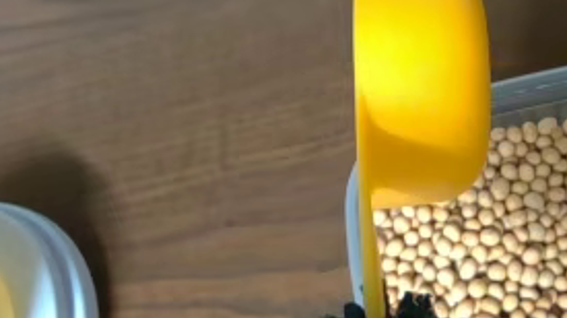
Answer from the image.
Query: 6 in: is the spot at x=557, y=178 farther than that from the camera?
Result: Yes.
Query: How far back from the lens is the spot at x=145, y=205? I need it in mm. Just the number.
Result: 377
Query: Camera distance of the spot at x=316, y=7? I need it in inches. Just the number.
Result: 14.9
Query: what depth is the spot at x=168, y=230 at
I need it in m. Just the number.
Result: 0.367
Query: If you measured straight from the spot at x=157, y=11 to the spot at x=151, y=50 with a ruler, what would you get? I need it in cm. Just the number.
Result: 2.7
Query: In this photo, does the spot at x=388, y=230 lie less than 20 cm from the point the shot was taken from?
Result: No.
